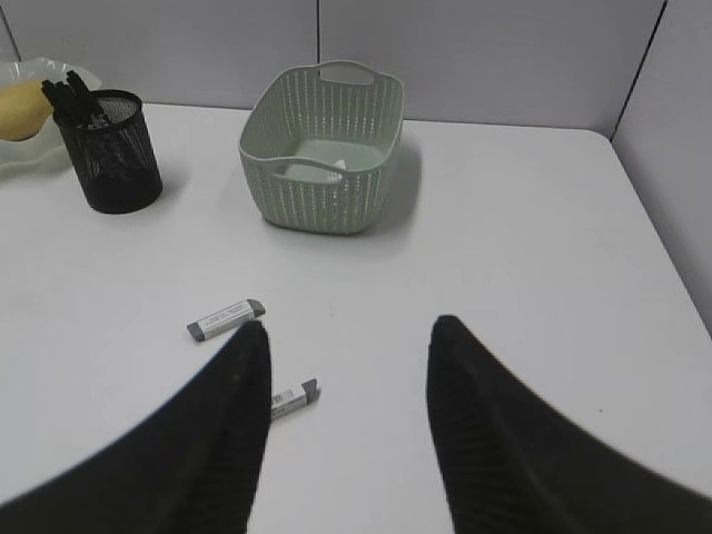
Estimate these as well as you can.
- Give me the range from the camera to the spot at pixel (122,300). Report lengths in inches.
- Approximately 18.9 in
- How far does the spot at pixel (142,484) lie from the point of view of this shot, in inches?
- Approximately 2.5 in
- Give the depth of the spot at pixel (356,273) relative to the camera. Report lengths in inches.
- Approximately 20.2 in
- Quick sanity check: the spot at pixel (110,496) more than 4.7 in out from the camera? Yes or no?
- No
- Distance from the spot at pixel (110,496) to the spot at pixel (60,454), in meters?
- Approximately 0.379 m
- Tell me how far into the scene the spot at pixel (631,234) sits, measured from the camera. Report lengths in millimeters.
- Approximately 565 mm
